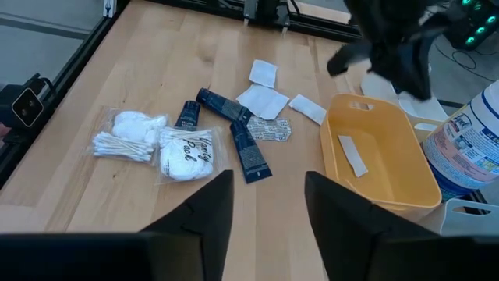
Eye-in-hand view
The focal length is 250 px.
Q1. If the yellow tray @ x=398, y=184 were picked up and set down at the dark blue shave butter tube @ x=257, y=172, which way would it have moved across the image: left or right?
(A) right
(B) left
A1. B

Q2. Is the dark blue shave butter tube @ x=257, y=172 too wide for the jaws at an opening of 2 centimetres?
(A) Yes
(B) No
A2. A

